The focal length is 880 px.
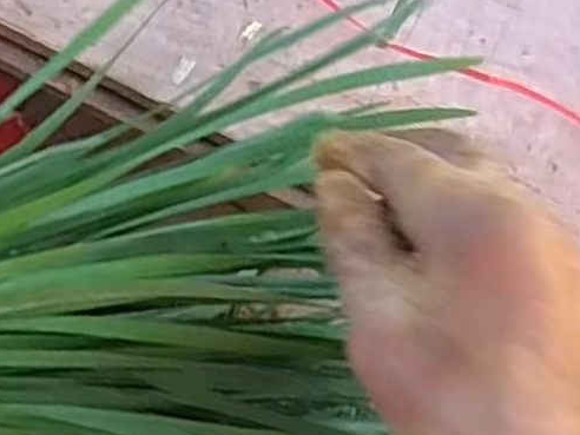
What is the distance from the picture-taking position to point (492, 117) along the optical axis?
1.569ft

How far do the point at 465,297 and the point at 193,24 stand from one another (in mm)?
297

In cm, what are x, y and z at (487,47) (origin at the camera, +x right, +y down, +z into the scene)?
(11.1, -9.6, 50.0)

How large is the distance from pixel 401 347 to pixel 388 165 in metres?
0.06

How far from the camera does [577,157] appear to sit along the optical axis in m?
0.47

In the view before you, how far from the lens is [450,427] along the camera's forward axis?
231 mm

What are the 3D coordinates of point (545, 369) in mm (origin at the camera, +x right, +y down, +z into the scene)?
(64, 38, 229)

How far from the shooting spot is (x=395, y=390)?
24.1 centimetres

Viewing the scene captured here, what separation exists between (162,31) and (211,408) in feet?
0.78

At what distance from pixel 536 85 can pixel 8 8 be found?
0.30m

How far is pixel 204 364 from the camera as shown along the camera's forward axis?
1.048 ft

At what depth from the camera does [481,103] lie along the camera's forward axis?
1.585 ft

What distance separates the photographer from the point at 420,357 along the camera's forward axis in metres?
0.24

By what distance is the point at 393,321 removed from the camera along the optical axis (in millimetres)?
242

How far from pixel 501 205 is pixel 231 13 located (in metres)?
0.29

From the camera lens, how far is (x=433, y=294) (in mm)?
239

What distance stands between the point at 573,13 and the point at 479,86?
0.08 metres

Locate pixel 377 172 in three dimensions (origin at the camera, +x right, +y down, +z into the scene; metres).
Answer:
(0.026, -0.014, 0.269)
